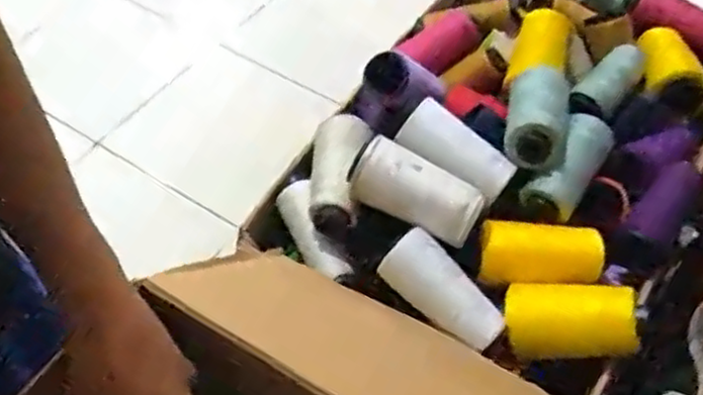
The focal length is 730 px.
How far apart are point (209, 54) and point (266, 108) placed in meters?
0.256

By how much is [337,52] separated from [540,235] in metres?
1.128

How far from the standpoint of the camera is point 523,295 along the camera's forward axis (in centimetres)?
61.1

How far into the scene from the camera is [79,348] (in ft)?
1.378

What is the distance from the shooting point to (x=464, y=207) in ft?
1.944

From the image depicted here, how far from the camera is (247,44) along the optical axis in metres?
1.755

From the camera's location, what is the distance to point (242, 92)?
1.648 meters

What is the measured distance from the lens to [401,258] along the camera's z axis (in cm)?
59.6

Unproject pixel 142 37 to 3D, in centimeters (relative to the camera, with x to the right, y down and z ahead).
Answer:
(-48.4, -37.0, 169.0)

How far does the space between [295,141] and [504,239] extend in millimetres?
1014

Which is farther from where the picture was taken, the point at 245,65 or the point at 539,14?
the point at 245,65

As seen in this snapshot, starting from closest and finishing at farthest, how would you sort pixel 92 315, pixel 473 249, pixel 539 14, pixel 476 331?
1. pixel 92 315
2. pixel 476 331
3. pixel 473 249
4. pixel 539 14

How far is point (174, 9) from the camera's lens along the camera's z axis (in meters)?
2.021

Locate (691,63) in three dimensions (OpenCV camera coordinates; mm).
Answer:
(354, -140, 759)

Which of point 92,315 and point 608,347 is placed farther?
point 608,347

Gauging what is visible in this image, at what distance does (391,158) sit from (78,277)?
28.0cm

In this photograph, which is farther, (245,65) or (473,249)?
(245,65)

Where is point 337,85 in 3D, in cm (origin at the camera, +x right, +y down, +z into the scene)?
(-3.2, -25.5, 165.6)

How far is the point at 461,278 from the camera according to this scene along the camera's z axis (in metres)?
0.589

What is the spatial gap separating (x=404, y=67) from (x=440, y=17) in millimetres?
135

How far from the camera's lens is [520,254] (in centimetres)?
62.8

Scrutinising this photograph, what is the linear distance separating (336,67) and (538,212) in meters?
1.102

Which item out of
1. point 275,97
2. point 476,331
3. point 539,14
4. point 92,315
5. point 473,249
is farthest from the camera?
point 275,97
